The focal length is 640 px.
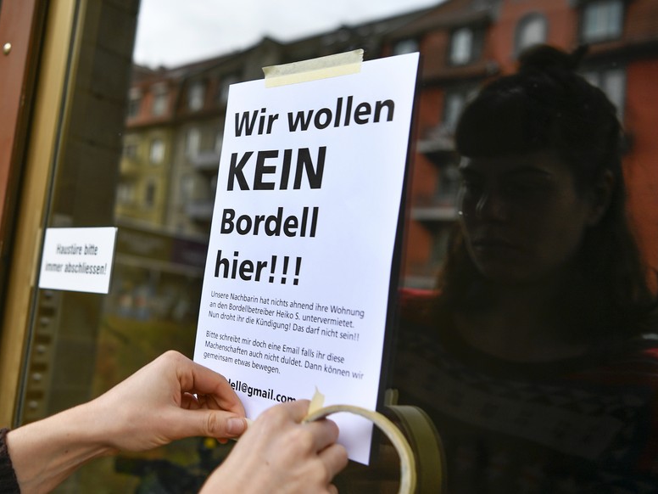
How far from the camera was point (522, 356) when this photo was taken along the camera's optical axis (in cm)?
189

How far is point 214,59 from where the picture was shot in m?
2.31

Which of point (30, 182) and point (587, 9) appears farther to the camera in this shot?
point (587, 9)

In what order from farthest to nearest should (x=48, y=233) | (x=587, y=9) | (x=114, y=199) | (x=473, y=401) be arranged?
(x=587, y=9)
(x=473, y=401)
(x=114, y=199)
(x=48, y=233)

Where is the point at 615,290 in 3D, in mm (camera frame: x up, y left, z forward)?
(-117, -769, 1709)

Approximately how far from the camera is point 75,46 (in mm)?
1124

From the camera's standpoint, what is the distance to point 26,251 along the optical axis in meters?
1.08

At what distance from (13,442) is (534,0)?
231cm

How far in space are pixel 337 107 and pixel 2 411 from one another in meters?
0.82

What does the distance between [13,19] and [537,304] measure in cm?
154

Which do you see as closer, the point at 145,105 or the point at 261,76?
the point at 261,76

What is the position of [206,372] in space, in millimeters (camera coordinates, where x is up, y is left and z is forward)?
(-130, 127, 661)

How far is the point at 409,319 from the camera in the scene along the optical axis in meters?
2.14

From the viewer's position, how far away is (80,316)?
1.69 meters

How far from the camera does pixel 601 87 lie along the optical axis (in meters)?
2.04

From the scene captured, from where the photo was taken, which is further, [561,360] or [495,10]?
[495,10]

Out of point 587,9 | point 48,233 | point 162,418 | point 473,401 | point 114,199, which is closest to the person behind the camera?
point 162,418

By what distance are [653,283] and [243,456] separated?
1.61 metres

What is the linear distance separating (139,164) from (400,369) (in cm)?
110

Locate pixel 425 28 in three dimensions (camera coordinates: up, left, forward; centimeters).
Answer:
(88, -39, 255)

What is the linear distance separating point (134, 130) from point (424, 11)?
1.30 meters

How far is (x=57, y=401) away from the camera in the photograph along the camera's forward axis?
151cm

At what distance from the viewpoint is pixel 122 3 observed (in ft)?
4.24
